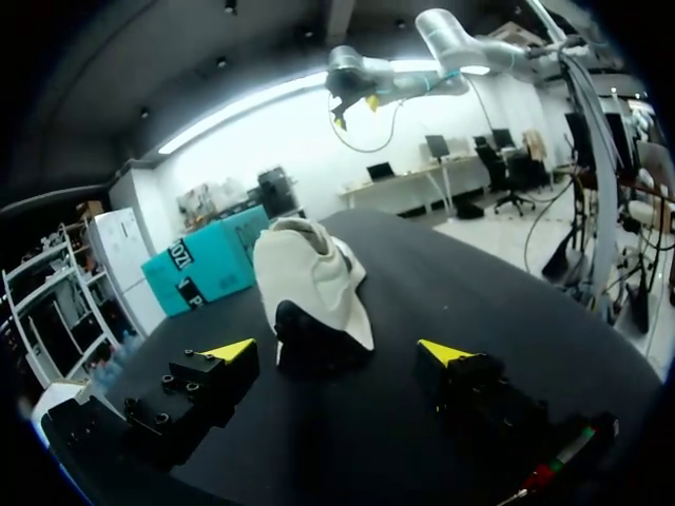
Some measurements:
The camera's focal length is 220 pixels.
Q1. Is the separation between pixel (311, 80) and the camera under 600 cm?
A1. Yes.

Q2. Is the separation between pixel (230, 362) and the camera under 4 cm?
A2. No.

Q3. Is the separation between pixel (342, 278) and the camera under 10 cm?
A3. No.

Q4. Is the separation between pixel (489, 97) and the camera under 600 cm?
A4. Yes.

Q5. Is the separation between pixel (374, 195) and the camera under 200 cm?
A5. No.

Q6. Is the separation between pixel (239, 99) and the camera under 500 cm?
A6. Yes.

